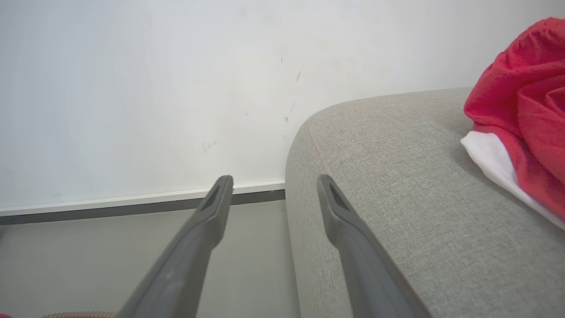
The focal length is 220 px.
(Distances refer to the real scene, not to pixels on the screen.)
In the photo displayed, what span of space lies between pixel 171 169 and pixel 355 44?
1.724ft

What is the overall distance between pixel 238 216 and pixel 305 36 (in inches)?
18.43

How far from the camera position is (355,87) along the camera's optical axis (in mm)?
469

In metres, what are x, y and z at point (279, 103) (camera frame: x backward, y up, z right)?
(-0.480, 0.164, -0.006)

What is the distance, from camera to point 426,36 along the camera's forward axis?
41.2cm

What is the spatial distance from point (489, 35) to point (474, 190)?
0.49 m

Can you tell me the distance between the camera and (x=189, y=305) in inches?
2.50

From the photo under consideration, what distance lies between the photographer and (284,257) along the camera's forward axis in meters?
0.51

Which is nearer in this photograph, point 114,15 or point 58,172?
point 114,15

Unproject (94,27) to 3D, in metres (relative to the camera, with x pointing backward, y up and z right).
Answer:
(-0.375, 0.275, -0.346)

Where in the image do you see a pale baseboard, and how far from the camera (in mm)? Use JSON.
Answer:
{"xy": [133, 201], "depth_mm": 615}

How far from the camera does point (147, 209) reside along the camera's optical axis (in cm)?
63.9

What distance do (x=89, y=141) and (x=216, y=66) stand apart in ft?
1.23

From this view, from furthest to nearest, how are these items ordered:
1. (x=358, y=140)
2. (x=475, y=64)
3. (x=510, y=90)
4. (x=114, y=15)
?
(x=475, y=64), (x=114, y=15), (x=358, y=140), (x=510, y=90)

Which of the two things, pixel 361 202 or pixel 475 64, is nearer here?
pixel 361 202

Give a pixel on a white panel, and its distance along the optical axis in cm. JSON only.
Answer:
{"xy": [493, 154], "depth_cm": 15.1}

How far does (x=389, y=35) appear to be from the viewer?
41.0 cm

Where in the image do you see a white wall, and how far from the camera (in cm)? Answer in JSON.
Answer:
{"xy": [133, 88], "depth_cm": 44.5}

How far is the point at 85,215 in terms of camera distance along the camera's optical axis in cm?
63.8

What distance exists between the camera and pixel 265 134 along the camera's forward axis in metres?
0.52
